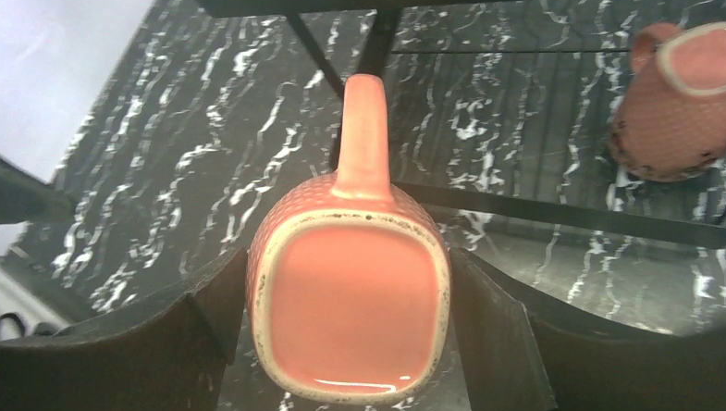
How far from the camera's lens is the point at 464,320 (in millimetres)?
125

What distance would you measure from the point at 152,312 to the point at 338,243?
46 mm

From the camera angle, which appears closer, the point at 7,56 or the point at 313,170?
the point at 313,170

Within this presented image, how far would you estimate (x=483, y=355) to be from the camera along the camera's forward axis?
10.9 cm

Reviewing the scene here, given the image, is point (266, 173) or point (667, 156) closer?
point (667, 156)

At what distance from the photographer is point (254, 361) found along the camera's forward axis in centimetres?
37.5

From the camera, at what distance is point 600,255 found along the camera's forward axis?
0.990 feet

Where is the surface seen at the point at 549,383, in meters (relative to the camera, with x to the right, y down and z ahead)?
(0.034, 0.032, 0.072)

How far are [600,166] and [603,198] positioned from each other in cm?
2.7

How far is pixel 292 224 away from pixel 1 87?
2.295 ft

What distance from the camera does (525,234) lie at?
1.069 feet

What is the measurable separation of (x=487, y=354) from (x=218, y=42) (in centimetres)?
56.9

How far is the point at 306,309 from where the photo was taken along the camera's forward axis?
0.359ft

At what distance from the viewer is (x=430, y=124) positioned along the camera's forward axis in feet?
1.28

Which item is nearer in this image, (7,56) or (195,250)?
(195,250)

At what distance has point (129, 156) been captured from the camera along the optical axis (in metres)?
0.54

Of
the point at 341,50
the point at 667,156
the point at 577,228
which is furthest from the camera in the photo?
the point at 341,50

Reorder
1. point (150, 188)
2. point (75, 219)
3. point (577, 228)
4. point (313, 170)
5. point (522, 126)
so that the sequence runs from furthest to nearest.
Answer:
1. point (75, 219)
2. point (150, 188)
3. point (313, 170)
4. point (522, 126)
5. point (577, 228)

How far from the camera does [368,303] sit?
110 mm

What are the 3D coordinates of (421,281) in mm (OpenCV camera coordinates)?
(16, 21, 109)

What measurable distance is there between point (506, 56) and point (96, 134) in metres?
0.57

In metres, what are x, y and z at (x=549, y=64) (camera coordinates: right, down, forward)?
(0.170, -0.128, 0.366)

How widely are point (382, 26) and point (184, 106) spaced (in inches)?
11.73
